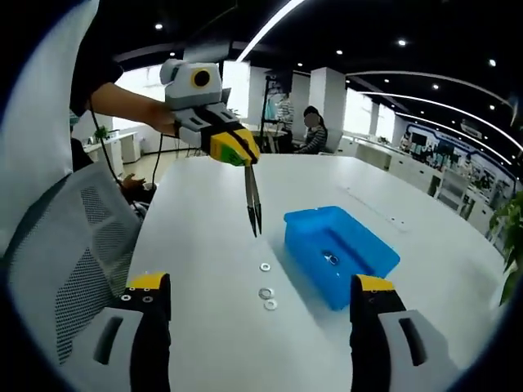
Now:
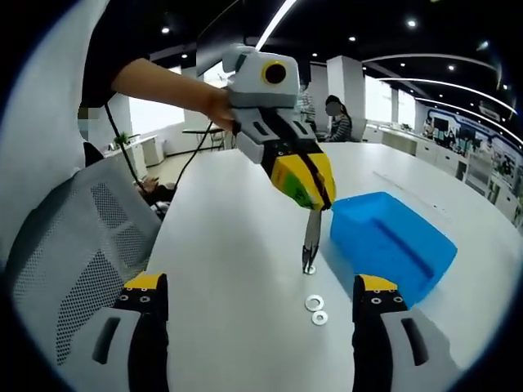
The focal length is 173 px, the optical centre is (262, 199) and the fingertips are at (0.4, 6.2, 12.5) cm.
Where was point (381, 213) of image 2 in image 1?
[332, 224]
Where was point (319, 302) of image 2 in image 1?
[270, 292]
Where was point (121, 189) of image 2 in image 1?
[107, 192]
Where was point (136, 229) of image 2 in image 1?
[118, 227]
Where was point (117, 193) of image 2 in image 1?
[103, 196]
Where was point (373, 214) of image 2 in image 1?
[325, 225]
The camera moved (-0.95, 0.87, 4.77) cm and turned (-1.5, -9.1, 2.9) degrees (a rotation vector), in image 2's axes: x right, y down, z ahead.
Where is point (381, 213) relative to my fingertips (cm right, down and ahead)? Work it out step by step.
Same point in image 1: (332, 224)
Lens distortion: too large to triangulate
Depth ≈ 23.8 cm
Right of the camera ≈ 19.8 cm
Down from the camera ≈ 2.4 cm
Offset = (right, down, depth) - fingertips = (19.8, 2.4, 23.8) - (0.4, 6.2, 12.5) = (19.4, -3.8, 11.3) cm
Would the fingertips close on that exact spot? no
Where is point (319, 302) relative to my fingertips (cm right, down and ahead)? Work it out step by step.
Same point in image 1: (270, 292)
Lens distortion: too large to triangulate
Depth ≈ 14.4 cm
Right of the camera ≈ 5.8 cm
Down from the camera ≈ 10.4 cm
Offset = (right, down, depth) - fingertips = (5.8, 10.4, 14.4) - (0.4, 6.2, 12.5) = (5.4, 4.2, 1.9) cm
Would the fingertips close on that exact spot? no
